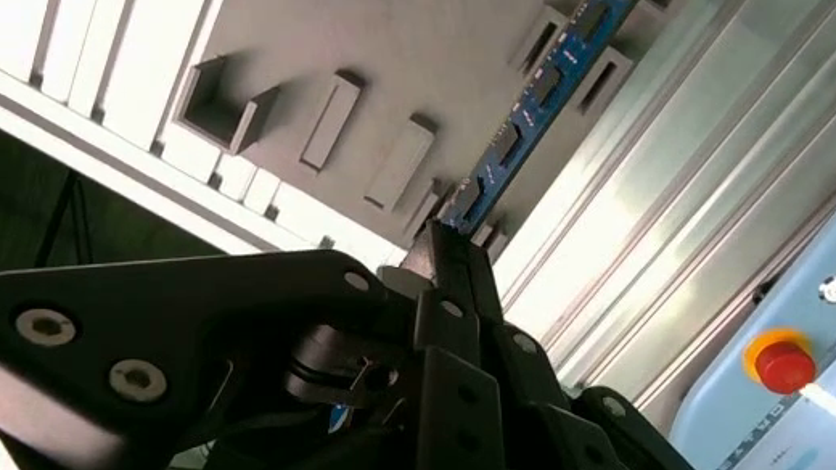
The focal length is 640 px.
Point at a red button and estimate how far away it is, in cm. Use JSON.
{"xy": [786, 367], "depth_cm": 35.4}
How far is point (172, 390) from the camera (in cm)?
7.3
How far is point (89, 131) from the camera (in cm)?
38.9
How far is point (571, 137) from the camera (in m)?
0.35
